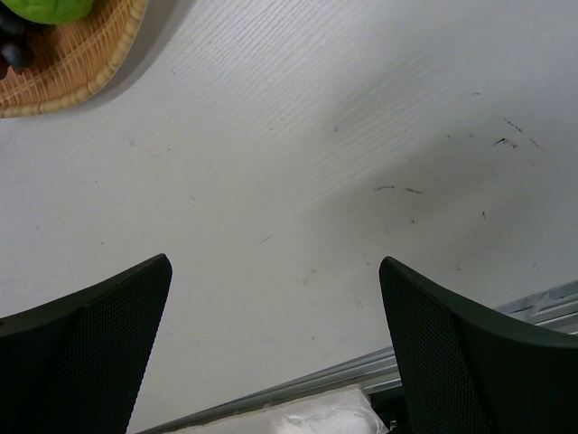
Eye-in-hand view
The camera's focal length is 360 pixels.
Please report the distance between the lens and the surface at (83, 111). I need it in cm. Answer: Approximately 31.5 cm.
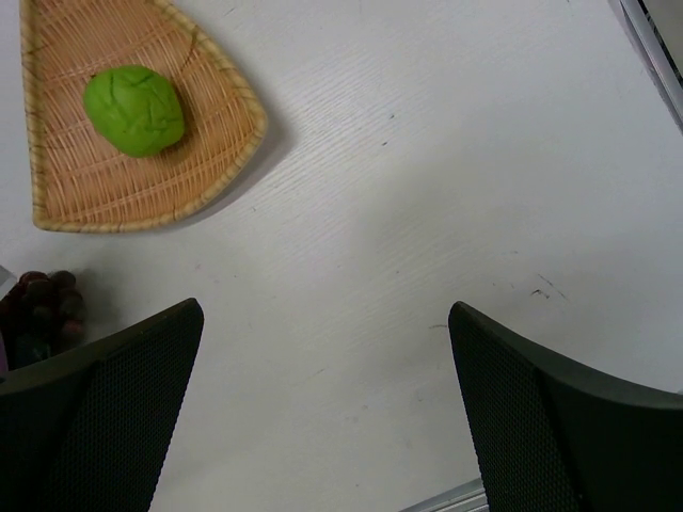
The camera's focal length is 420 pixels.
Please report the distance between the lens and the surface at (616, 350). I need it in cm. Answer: Approximately 33.8 cm.
